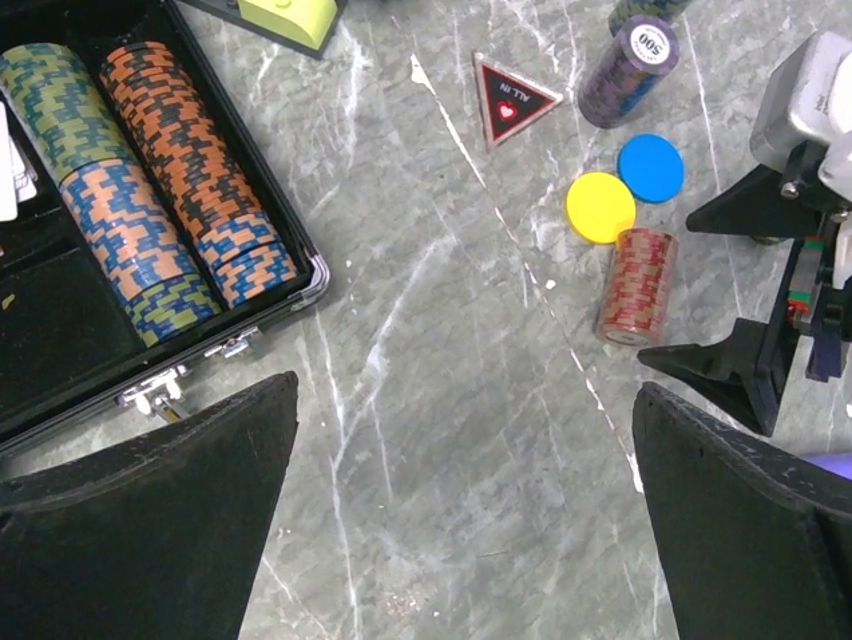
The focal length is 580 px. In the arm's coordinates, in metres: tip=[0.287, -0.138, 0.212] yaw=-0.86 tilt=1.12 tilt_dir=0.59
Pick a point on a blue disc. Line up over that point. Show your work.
Blue disc: at (652, 165)
Spot straight below the gripper: (395, 422)
Gap right in the picture ≈ 0.169 m
Gap up in the picture ≈ 0.181 m
Picture right, in the arm's axes = (cos(yaw), sin(yaw)) = (cos(-0.86), sin(-0.86)) = (0.652, -0.758)
Picture up, in the arm's axes = (-sin(yaw), cos(yaw)) = (0.758, 0.652)
Move = gap right × picture right + gap up × picture up = 0.169 × (0.652, -0.758) + 0.181 × (0.758, 0.652) = (0.247, -0.010) m
Goal = tip + move = (0.287, -0.138) + (0.247, -0.010) = (0.534, -0.148) m
Distance to move = √(0.247² + (-0.010)²) = 0.247 m
Lined up already (within 0.02 m)? 0.247 ≥ 0.02, so no
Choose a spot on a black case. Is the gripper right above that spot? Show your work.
Black case: at (32, 359)
Spot straight below the gripper: (395, 422)
Gap right in the picture ≈ -0.187 m
Gap up in the picture ≈ 0.026 m
Picture right, in the arm's axes = (cos(yaw), sin(yaw)) = (cos(-0.86), sin(-0.86)) = (0.652, -0.758)
Picture up, in the arm's axes = (-sin(yaw), cos(yaw)) = (0.758, 0.652)
Move = gap right × picture right + gap up × picture up = -0.187 × (0.652, -0.758) + 0.026 × (0.758, 0.652) = (-0.102, 0.159) m
Goal = tip + move = (0.287, -0.138) + (-0.102, 0.159) = (0.185, 0.021) m
Distance to move = √((-0.102)² + 0.159²) = 0.189 m
Lined up (within 0.02 m)? 0.189 ≥ 0.02, so no
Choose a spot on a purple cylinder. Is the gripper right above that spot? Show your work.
Purple cylinder: at (640, 60)
Spot straight below the gripper: (395, 422)
Gap right in the picture ≈ 0.127 m
Gap up in the picture ≈ 0.211 m
Picture right, in the arm's axes = (cos(yaw), sin(yaw)) = (cos(-0.86), sin(-0.86)) = (0.652, -0.758)
Picture up, in the arm's axes = (-sin(yaw), cos(yaw)) = (0.758, 0.652)
Move = gap right × picture right + gap up × picture up = 0.127 × (0.652, -0.758) + 0.211 × (0.758, 0.652) = (0.243, 0.041) m
Goal = tip + move = (0.287, -0.138) + (0.243, 0.041) = (0.530, -0.097) m
Distance to move = √(0.243² + 0.041²) = 0.246 m
Lined up (within 0.02 m)? 0.246 ≥ 0.02, so no
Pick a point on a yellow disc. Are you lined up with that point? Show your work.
Yellow disc: at (599, 198)
Spot straight below the gripper: (395, 422)
Gap right in the picture ≈ 0.128 m
Gap up in the picture ≈ 0.151 m
Picture right, in the arm's axes = (cos(yaw), sin(yaw)) = (cos(-0.86), sin(-0.86)) = (0.652, -0.758)
Picture up, in the arm's axes = (-sin(yaw), cos(yaw)) = (0.758, 0.652)
Move = gap right × picture right + gap up × picture up = 0.128 × (0.652, -0.758) + 0.151 × (0.758, 0.652) = (0.198, 0.001) m
Goal = tip + move = (0.287, -0.138) + (0.198, 0.001) = (0.485, -0.137) m
Distance to move = √(0.198² + 0.001²) = 0.198 m
Lined up (within 0.02 m)? 0.198 ≥ 0.02, so no
